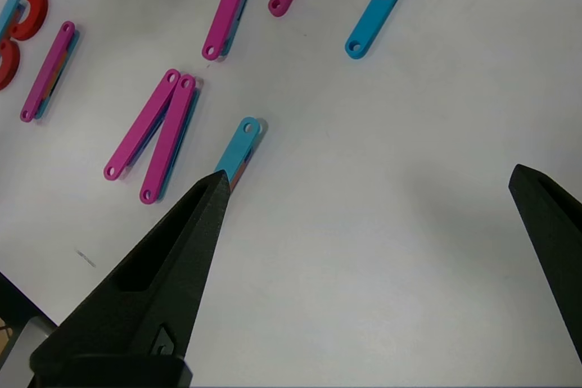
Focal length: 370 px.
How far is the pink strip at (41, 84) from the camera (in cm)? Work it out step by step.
True size ~ 13.2 cm
Opposite edges: (24, 120), (71, 22)
Apparent size = sqrt((71 - 24)**2 + (120 - 22)**2) = 109 px
Distance = focal length * true size / apparent size = 370 * 13.2 / 109 = 44.8 cm
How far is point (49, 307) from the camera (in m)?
0.38
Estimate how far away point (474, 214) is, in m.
0.26
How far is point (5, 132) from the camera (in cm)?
45.1
